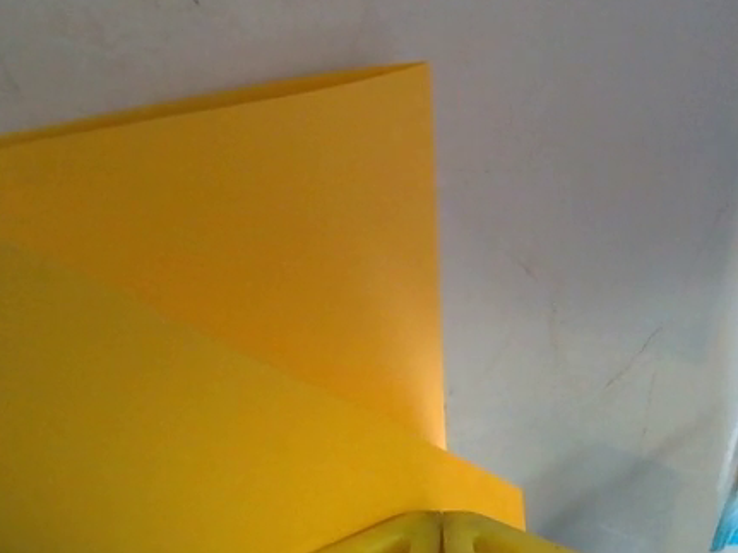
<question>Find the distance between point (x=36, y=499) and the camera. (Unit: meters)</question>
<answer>0.064 meters</answer>
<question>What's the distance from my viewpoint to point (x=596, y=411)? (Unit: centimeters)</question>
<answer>17.5 centimeters</answer>
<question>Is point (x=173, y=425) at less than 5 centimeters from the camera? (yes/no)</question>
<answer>No</answer>
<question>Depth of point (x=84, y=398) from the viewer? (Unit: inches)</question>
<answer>2.6 inches</answer>
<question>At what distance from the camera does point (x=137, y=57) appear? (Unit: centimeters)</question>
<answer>6.9 centimeters</answer>
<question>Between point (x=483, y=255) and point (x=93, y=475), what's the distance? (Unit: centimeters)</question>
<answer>7.5 centimeters</answer>
